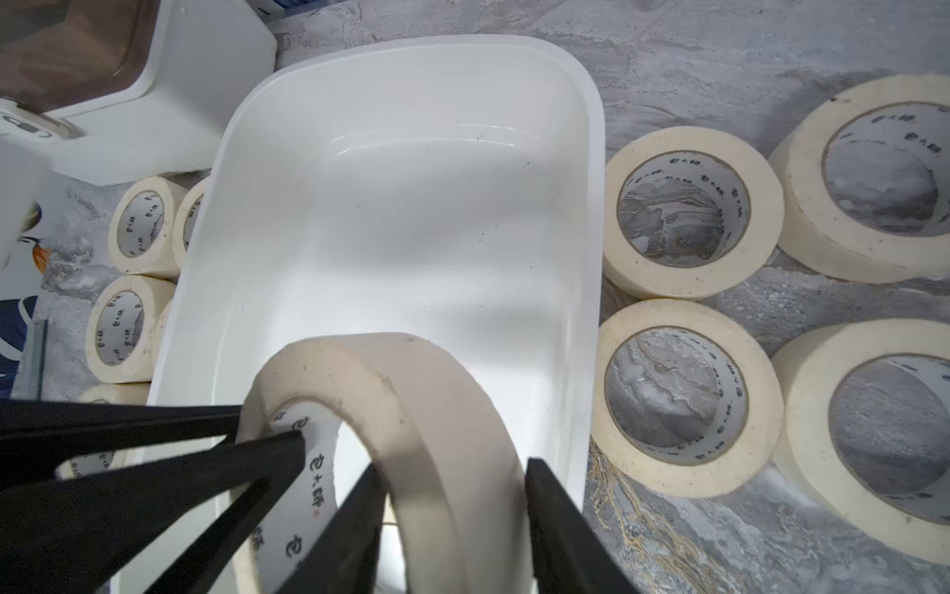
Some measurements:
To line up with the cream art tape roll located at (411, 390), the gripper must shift left.
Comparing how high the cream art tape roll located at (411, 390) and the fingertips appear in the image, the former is higher.
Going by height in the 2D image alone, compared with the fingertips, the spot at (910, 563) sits lower.
